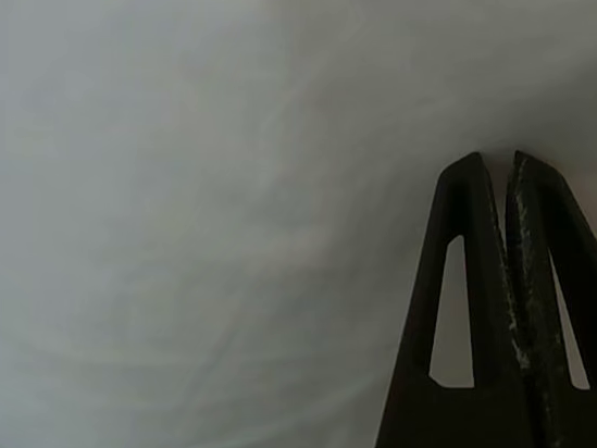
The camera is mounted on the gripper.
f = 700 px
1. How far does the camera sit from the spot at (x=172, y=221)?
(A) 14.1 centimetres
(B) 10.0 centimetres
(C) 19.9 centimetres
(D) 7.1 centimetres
(A) 14.1 centimetres
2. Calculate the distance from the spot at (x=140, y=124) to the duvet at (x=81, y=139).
1.4 centimetres
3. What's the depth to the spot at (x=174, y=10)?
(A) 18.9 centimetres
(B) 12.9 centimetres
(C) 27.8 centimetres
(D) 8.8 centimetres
(B) 12.9 centimetres
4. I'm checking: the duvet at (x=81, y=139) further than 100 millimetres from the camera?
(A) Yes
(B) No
(A) Yes
